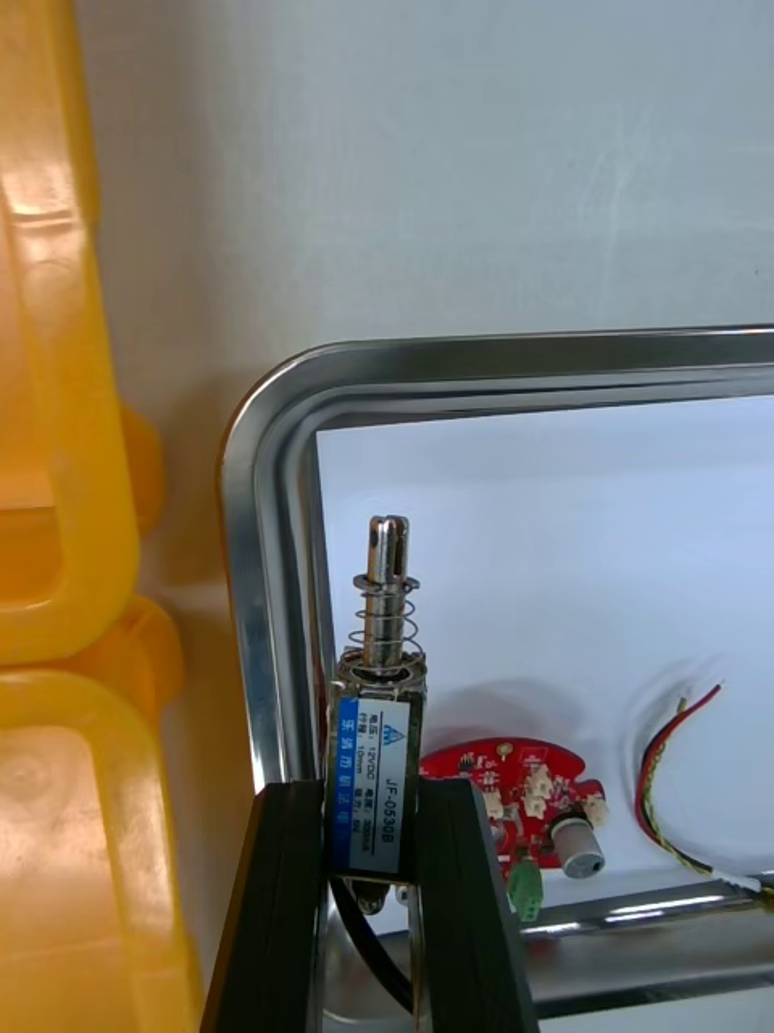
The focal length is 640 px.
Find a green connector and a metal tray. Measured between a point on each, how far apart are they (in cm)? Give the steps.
Green connector: at (524, 883), depth ≈ 24.7 cm
Metal tray: at (270, 486), depth ≈ 18.8 cm
Gap in the image plane ≈ 17.9 cm
Depth gap = 24.7 - 18.8 = 5.9 cm
Straight-line distance = √(gap in the image plane² + depth gap²) = √(17.9² + 5.9²) = 18.8 cm
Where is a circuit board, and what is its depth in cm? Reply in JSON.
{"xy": [523, 791], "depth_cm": 23.3}
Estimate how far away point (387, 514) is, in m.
0.215
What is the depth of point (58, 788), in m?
0.224
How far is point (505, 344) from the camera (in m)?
0.172
